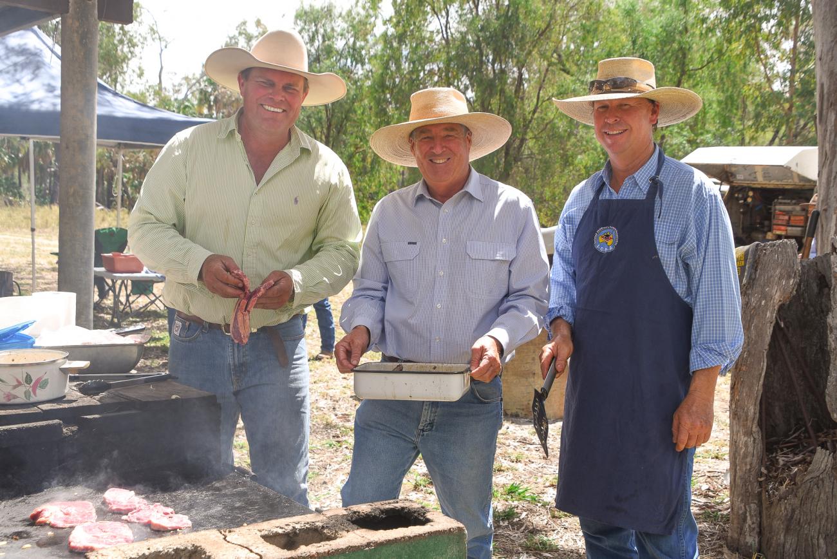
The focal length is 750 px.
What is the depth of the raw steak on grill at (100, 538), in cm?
188.0
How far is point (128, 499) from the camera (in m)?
2.137
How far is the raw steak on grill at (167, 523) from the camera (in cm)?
203.1
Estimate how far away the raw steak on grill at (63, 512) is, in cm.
203.3
